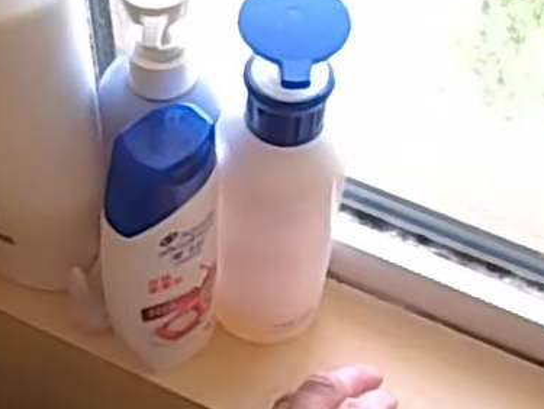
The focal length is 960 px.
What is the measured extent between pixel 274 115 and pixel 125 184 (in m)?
0.070

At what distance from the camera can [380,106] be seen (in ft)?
2.171

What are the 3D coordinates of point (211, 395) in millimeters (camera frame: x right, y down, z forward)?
(-33, 104, 521)

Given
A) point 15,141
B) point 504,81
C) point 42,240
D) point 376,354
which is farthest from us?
point 504,81

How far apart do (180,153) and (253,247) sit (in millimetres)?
79

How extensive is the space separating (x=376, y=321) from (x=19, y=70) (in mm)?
254

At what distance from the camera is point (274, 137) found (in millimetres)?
420

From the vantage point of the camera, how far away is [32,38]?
1.291 feet

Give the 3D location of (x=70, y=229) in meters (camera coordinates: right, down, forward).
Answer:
(-0.101, 0.013, 0.477)

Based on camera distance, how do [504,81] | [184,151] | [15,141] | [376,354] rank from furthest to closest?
[504,81], [376,354], [15,141], [184,151]

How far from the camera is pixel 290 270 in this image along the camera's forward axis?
0.483 metres

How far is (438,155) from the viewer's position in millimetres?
657

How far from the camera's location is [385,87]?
66.1cm

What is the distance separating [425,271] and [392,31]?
198mm

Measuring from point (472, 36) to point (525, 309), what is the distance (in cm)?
20.9

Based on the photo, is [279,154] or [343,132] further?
[343,132]

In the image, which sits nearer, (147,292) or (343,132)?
(147,292)

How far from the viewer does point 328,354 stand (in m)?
0.547

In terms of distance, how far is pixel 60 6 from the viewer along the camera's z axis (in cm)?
39.8

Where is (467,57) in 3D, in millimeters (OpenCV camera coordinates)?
(128, -96, 647)

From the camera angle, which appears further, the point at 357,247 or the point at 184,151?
the point at 357,247

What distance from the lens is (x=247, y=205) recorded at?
1.449ft

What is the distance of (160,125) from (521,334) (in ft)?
0.789
